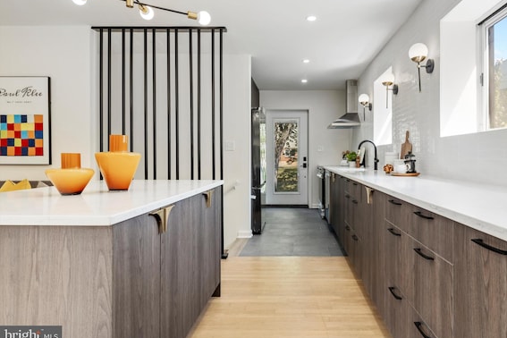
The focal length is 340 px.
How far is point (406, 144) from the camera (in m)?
3.408
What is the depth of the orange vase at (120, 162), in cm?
167.7
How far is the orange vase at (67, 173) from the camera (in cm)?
145.1
